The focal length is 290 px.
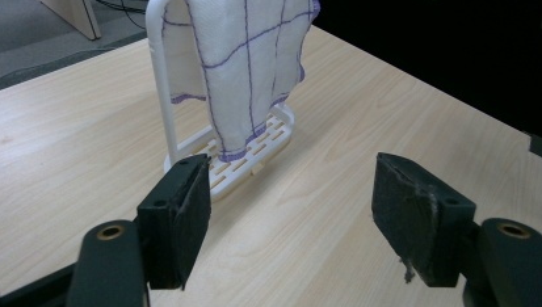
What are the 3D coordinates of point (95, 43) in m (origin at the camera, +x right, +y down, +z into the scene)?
(-0.895, -0.558, 1.435)

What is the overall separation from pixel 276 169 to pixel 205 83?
0.161m

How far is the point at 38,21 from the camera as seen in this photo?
149.0cm

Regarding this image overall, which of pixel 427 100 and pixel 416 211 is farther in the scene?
pixel 427 100

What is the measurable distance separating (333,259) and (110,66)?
0.380m

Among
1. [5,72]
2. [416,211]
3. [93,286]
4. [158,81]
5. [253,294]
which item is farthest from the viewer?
[5,72]

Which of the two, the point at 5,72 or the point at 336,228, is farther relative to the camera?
the point at 5,72

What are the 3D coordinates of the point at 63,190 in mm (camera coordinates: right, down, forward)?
(-197, 36, 269)

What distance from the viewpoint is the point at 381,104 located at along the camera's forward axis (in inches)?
16.81

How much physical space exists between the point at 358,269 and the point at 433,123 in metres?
0.265

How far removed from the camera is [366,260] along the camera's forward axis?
0.269 meters

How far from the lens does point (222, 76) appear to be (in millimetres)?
180

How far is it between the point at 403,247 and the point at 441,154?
13.84 inches

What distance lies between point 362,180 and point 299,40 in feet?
0.568

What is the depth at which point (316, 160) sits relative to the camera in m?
0.339

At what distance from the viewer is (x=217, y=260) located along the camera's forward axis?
249 millimetres

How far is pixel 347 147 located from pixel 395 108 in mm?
128

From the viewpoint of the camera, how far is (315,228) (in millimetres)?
282

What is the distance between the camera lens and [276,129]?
0.345 metres

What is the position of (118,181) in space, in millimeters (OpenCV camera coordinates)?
(-152, 28, 283)

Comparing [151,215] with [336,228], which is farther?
[336,228]

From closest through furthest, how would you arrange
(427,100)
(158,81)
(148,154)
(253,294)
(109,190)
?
(158,81) < (253,294) < (109,190) < (148,154) < (427,100)

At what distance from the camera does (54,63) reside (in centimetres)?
129.5
